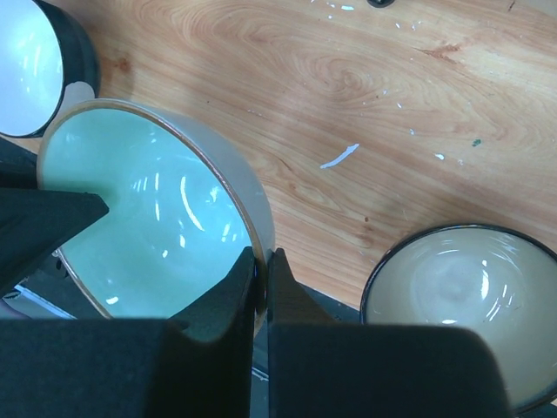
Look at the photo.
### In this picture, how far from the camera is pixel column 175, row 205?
About 18.8 cm

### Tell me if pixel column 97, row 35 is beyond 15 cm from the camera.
Yes

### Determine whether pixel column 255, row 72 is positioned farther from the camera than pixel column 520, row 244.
Yes

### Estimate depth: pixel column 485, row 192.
About 26.1 cm

